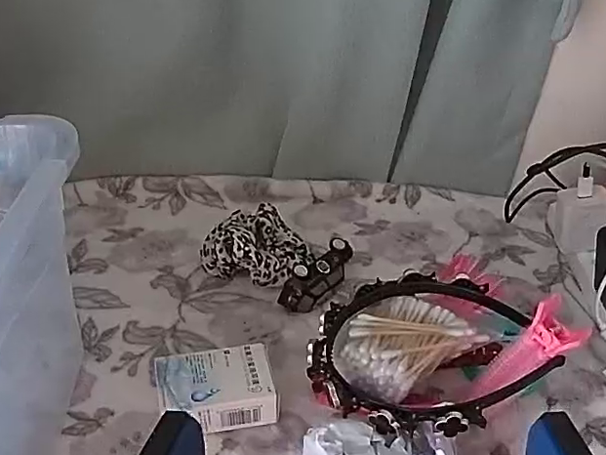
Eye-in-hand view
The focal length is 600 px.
If the image is given a quarter turn counterclockwise, would the leopard scrunchie end up below or above the pink hair clip?
A: above
B: below
Answer:
B: below
If objects are stored in an array ordered by image column, with index 0 at the left, which gets the last index: the leopard scrunchie or the pink hair clip?
A: the pink hair clip
B: the leopard scrunchie
Answer:
A: the pink hair clip
